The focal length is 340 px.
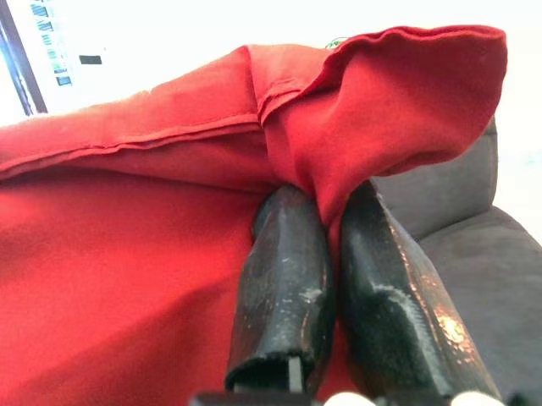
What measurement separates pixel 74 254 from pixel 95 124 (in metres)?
0.037

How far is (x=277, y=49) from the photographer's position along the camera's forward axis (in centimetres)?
8.6

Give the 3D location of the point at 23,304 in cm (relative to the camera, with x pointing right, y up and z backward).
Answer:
(-6.3, -2.8, -8.7)

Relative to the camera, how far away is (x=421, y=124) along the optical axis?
6.2cm

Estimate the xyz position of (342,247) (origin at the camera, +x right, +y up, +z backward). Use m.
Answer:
(0.013, -0.009, -0.062)

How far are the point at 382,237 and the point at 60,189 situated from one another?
92 mm

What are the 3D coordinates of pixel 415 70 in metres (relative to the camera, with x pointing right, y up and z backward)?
(0.026, 0.023, -0.061)

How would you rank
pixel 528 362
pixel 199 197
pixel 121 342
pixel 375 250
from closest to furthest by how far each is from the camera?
pixel 375 250, pixel 121 342, pixel 199 197, pixel 528 362

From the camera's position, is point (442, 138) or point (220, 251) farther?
point (220, 251)

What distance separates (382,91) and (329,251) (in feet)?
0.102

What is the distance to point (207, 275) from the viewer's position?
0.290 ft

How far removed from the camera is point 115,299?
86 millimetres

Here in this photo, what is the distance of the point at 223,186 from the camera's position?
0.097 m

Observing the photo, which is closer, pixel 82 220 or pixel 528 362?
pixel 82 220

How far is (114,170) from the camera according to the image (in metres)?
0.098

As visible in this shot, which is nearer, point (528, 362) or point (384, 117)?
point (384, 117)

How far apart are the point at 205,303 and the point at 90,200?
4.7 cm

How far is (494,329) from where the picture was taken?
0.494m

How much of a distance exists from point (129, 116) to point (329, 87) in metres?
0.057

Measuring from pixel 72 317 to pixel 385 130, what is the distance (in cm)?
8.5

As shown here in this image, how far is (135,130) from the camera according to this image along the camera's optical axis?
9.4cm

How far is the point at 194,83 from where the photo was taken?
0.094 m

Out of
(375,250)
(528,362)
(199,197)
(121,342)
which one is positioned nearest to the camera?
(375,250)
